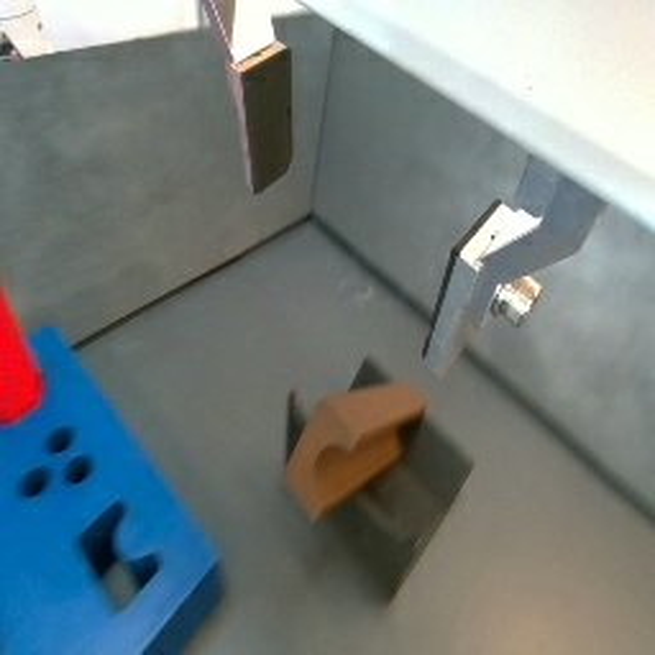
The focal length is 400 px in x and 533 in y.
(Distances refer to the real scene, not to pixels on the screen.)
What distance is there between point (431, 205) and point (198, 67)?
308mm

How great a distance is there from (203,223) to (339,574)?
0.326 meters

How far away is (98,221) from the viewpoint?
16.11 inches

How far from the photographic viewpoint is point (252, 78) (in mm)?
116

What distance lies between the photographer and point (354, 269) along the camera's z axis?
51.9 cm

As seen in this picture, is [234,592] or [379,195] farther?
[379,195]

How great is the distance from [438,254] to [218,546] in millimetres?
337

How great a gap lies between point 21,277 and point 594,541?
0.546 metres

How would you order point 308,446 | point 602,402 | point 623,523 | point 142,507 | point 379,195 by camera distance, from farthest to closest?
point 379,195
point 602,402
point 623,523
point 142,507
point 308,446

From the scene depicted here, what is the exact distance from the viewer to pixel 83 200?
40.2 cm

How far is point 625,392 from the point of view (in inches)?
14.96

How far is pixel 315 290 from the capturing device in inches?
19.24

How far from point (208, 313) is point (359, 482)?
0.807 feet

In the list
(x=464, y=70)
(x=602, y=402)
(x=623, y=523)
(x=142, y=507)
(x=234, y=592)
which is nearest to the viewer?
(x=464, y=70)

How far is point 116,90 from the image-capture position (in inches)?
16.68

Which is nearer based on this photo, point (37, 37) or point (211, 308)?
point (211, 308)

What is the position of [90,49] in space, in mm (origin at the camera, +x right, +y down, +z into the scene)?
(-238, -218, 411)

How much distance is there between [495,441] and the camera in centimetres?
39.2

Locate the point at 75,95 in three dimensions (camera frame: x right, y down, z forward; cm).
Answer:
(-24.7, -17.8, 40.1)

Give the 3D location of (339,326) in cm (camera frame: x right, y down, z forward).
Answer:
(2.2, -0.4, 45.9)

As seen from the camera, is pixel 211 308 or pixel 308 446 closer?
pixel 308 446

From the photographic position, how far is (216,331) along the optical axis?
0.435m

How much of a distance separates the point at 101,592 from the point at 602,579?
37.5 centimetres
